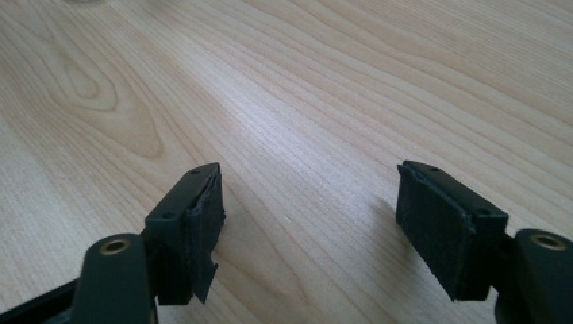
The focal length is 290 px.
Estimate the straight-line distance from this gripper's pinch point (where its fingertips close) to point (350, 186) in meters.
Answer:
0.017

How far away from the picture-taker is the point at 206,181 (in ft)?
0.261

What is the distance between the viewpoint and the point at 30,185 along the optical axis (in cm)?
11.4

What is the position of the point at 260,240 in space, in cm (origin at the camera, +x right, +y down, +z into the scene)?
(-0.9, 2.8, 10.4)

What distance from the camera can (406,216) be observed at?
0.298 feet

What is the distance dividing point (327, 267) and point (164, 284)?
54 mm

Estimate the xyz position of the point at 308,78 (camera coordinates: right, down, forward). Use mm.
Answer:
(11, -40, 144)

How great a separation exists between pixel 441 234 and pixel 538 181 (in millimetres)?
77

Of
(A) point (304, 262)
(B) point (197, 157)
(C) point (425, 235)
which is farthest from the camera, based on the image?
(B) point (197, 157)

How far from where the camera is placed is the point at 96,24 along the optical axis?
165 millimetres

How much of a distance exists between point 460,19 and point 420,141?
9.4 centimetres

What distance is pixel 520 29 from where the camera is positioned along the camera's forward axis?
163mm

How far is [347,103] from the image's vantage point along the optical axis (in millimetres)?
136

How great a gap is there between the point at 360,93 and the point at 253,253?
87 millimetres

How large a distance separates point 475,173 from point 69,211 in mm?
158

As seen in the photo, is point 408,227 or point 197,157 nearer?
point 408,227

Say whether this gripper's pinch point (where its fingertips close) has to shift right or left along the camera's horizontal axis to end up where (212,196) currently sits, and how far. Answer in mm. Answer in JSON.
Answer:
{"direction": "left", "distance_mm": 29}

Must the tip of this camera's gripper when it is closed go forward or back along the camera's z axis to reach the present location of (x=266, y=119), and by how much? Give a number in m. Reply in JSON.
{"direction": "forward", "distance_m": 0.019}

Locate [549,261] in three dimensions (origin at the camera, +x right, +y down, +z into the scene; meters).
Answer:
(0.049, 0.018, 0.054)

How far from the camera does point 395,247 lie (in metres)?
0.102

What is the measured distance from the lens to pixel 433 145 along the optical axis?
0.124 meters

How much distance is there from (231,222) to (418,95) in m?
0.103

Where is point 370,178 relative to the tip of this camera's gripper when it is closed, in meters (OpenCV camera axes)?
(0.025, 0.000, 0.004)

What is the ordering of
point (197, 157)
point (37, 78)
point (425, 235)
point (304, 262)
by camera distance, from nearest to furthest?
point (425, 235)
point (304, 262)
point (197, 157)
point (37, 78)

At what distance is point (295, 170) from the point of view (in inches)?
4.65

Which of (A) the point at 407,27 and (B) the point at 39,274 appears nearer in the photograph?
(B) the point at 39,274

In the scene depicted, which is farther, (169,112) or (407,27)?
(407,27)
